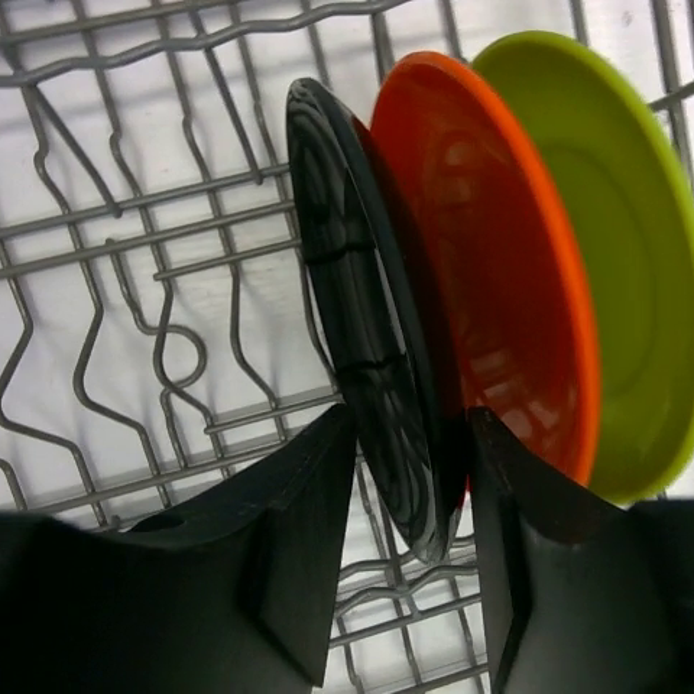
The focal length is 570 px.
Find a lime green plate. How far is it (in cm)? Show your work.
Pixel: (615, 165)
Edge pixels: (557, 35), (677, 474)
Span in pixels = √((677 - 557)² + (474 - 35)²) = 455 px
Physical span ≈ 11.4 cm
Distance = focal length × physical span / span in pixels = 570 × 11.4 / 455 = 14.3 cm
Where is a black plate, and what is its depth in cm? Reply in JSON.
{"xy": [370, 318], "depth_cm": 15.4}
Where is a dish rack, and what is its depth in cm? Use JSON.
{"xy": [145, 354], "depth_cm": 24.1}
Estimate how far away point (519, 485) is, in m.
0.090
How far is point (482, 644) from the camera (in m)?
0.286
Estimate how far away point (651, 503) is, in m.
0.036
